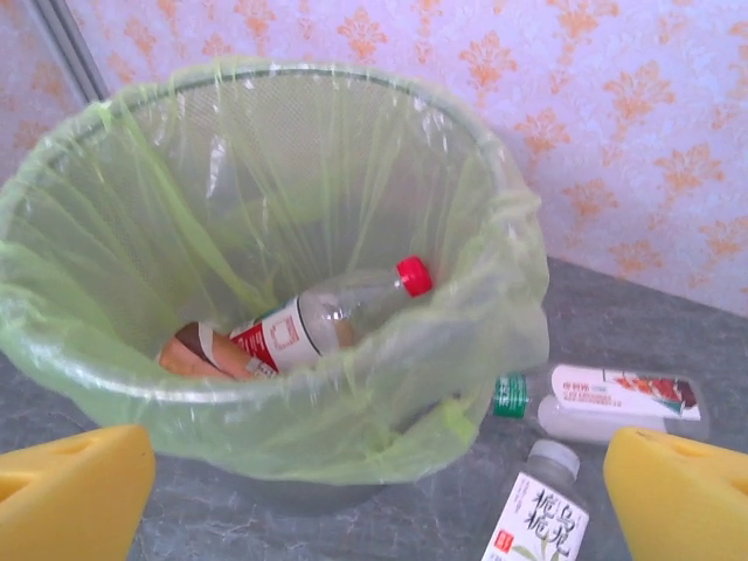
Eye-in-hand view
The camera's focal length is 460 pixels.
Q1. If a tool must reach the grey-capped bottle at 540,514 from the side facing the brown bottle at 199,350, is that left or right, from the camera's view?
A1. left

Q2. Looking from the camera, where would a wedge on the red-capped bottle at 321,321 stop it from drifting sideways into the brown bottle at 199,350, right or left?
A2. left

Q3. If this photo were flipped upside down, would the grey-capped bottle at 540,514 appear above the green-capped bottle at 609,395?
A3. yes

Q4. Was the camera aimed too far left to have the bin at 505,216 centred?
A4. yes

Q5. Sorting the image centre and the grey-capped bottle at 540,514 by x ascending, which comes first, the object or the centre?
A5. the centre

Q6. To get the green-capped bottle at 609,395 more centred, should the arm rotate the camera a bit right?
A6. yes

